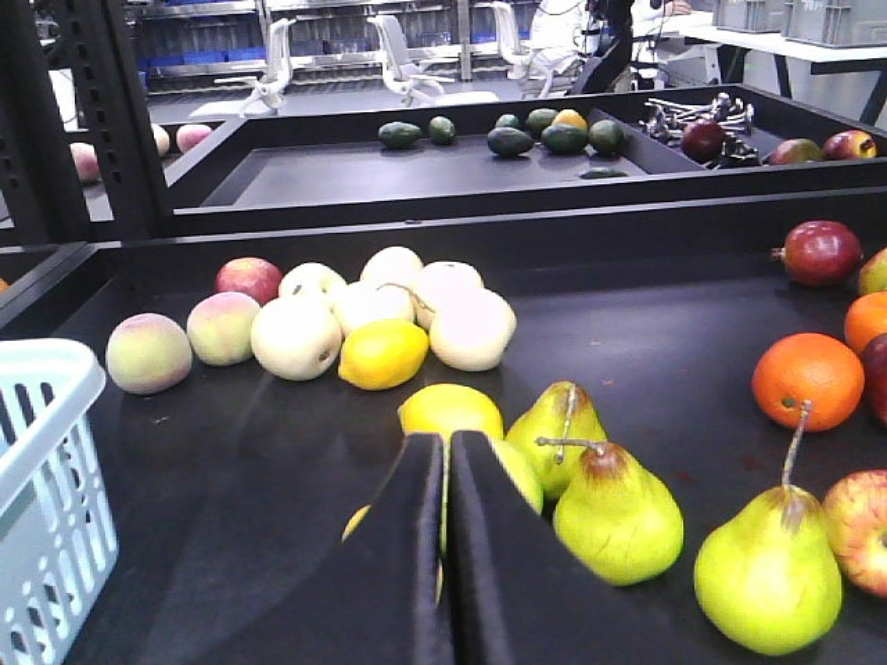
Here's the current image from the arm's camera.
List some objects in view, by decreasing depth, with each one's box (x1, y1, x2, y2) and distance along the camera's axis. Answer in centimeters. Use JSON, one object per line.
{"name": "green avocado", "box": [378, 121, 423, 150], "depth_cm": 154.7}
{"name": "green avocado", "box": [486, 126, 535, 157], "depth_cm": 141.5}
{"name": "green avocado", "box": [541, 123, 588, 155], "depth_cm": 141.5}
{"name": "red apple", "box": [822, 129, 877, 161], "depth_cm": 110.0}
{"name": "red apple", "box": [215, 256, 283, 305], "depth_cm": 78.3}
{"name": "orange fruit", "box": [844, 291, 887, 353], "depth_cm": 61.6}
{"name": "orange fruit", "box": [751, 332, 865, 432], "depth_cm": 53.1}
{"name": "green pear", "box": [506, 381, 607, 502], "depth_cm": 47.5}
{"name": "green pear", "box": [553, 441, 683, 586], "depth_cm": 40.7}
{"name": "red apple", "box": [823, 470, 887, 597], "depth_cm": 40.2}
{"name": "white plastic basket", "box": [0, 339, 118, 665], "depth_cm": 39.2}
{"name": "green pear", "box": [694, 402, 843, 655], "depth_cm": 36.0}

